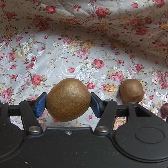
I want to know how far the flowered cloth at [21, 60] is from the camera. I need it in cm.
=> 24.7
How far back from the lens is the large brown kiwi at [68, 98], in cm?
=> 11.9
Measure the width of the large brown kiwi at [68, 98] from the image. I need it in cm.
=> 5.3
